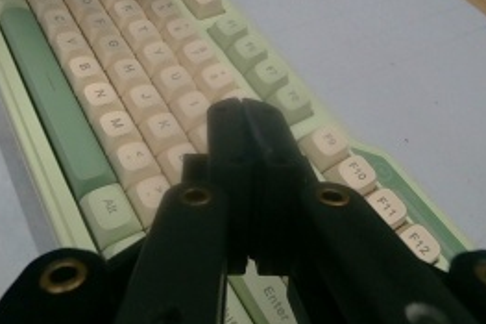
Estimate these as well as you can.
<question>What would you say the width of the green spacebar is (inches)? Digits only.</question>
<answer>0.7</answer>
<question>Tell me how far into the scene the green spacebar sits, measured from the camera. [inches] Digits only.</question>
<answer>6.6</answer>
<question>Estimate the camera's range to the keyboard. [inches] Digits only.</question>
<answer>8.3</answer>
